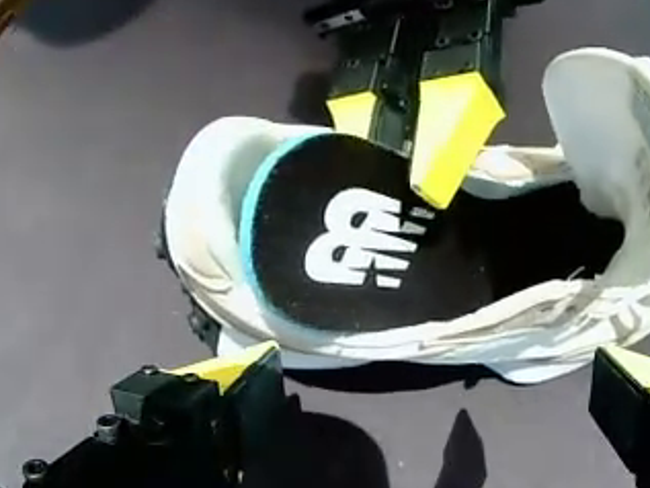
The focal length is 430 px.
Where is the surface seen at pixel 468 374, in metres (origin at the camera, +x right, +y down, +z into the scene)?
(0.072, 0.071, 0.213)

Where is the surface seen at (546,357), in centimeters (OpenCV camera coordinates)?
(9.8, 5.5, 17.6)

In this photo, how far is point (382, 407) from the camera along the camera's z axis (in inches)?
8.13

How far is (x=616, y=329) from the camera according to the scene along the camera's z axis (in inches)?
6.50

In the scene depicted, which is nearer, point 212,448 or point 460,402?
point 212,448

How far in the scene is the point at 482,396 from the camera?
209 millimetres

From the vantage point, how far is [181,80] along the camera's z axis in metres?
0.25

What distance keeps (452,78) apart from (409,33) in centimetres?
4.9

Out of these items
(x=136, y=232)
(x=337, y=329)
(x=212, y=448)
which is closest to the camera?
(x=212, y=448)

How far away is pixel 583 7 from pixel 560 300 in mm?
367

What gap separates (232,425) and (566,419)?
0.671 ft

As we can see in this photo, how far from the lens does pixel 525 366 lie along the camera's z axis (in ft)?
0.64

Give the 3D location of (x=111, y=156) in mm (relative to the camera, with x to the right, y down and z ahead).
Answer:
(-132, -47, 235)

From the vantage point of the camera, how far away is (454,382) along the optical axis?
8.32 inches

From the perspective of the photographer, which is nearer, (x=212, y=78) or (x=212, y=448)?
(x=212, y=448)

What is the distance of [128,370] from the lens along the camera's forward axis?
7.98 inches

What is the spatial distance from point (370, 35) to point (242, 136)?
3.32 inches

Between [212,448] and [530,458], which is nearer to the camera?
[212,448]

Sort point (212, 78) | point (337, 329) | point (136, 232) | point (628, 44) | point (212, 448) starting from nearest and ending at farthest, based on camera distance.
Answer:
point (212, 448)
point (337, 329)
point (136, 232)
point (212, 78)
point (628, 44)

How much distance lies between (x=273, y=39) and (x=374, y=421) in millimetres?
241

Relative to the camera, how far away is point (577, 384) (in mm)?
212

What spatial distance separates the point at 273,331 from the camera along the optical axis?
0.13m

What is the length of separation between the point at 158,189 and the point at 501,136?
0.22 metres
